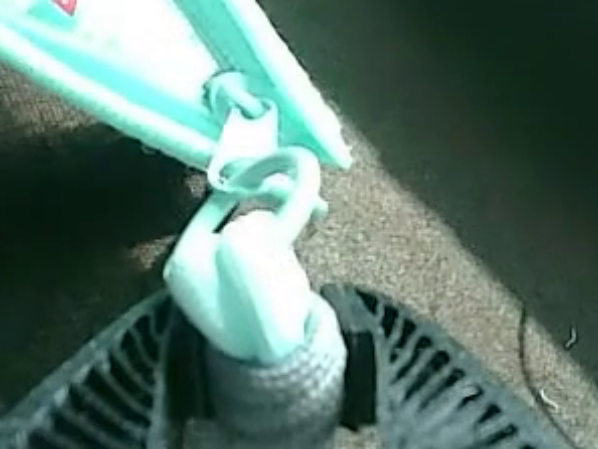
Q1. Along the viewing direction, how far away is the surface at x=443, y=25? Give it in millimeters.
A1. 392

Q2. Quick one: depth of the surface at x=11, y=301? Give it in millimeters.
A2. 290

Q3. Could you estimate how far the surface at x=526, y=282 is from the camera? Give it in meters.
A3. 0.356

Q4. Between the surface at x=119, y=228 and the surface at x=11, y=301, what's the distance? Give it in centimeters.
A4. 4.2

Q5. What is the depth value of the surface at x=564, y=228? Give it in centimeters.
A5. 37.2

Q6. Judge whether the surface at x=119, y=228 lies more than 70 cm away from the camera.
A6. No

